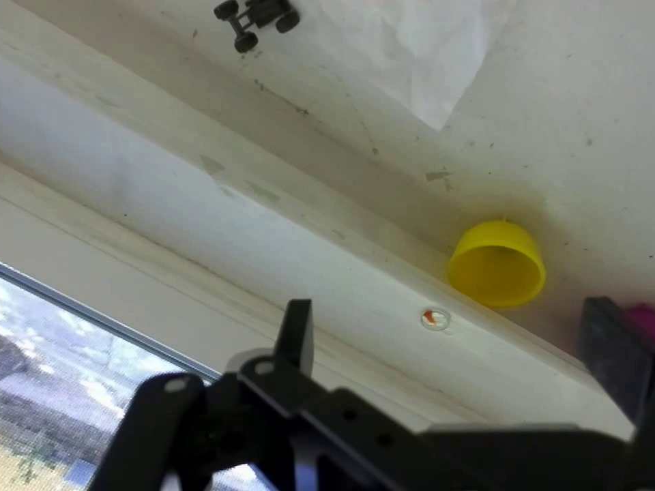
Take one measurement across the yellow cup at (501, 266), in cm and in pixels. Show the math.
Real size ≈ 6.0 cm
Endpoints: (458, 240), (541, 290)
Size in pixels = √((541 − 458)² + (290 − 240)²) = 97 px
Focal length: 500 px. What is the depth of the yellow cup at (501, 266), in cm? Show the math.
Distance = focal length × real size ÷ size in pixels = 500 × 6.0 ÷ 97 = 30.9 cm
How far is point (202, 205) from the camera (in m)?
0.28
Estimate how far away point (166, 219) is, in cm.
29.9
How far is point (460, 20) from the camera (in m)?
0.24
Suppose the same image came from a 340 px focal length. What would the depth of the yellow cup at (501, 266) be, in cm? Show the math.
Distance = focal length × real size ÷ size in pixels = 340 × 6.0 ÷ 97 = 21.0 cm
